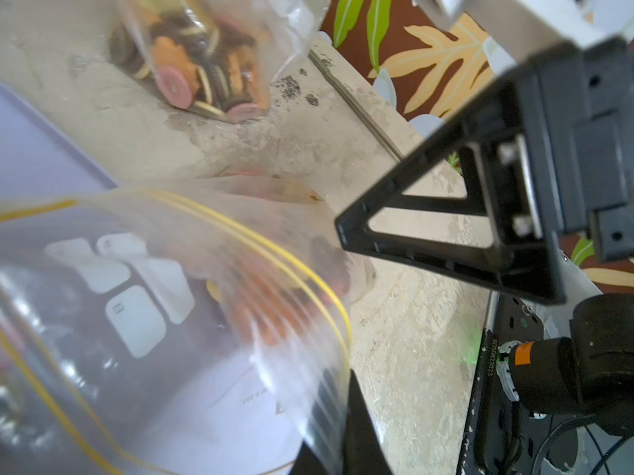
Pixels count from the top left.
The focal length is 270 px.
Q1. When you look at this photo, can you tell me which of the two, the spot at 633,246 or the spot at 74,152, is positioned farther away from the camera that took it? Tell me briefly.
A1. The spot at 74,152 is further away.

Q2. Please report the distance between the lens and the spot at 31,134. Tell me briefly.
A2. I'd say 19.9 cm.

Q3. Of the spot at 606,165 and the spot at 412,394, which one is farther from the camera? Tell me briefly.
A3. The spot at 412,394, it's more distant.

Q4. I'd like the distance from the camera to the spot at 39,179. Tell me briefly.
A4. The spot at 39,179 sits about 19.0 cm away.

